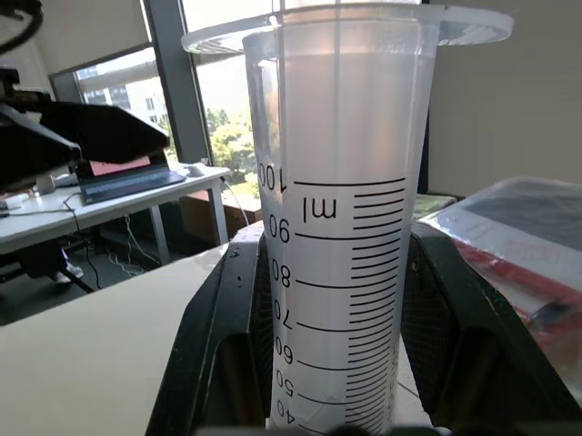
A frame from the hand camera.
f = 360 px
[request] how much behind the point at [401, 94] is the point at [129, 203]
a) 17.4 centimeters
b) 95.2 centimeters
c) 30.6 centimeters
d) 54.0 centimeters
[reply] b) 95.2 centimeters
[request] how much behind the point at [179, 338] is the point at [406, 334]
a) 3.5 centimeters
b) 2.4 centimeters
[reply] b) 2.4 centimeters
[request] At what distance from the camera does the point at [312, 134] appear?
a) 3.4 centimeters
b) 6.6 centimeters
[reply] b) 6.6 centimeters
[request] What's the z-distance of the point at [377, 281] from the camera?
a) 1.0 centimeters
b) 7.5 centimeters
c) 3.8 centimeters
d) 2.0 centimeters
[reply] b) 7.5 centimeters
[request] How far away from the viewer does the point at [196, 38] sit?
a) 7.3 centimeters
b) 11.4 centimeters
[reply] a) 7.3 centimeters
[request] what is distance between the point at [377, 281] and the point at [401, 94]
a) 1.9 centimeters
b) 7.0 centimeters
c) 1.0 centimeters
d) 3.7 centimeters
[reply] d) 3.7 centimeters
